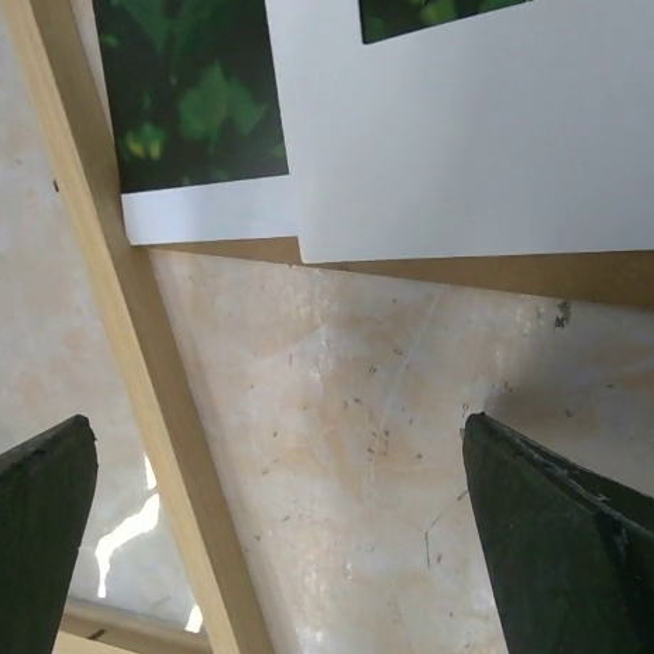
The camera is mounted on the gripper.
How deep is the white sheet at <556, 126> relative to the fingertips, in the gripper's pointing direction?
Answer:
Looks like 0.033 metres.
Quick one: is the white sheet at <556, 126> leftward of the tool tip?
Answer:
no
